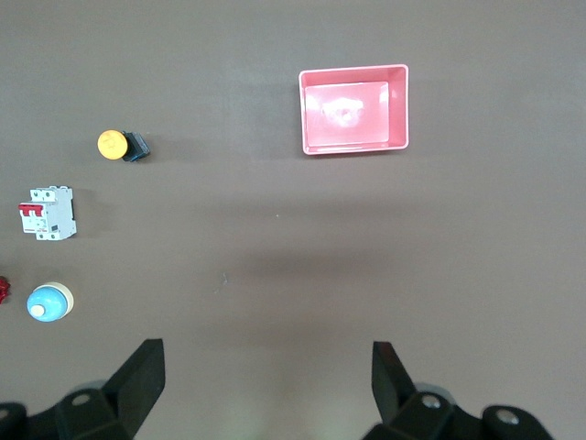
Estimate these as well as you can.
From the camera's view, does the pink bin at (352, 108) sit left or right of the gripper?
right
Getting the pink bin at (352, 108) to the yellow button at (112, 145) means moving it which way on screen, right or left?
left
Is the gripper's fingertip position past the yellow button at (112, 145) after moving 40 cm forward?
yep
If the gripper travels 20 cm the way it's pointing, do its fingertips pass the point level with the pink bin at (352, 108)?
nope
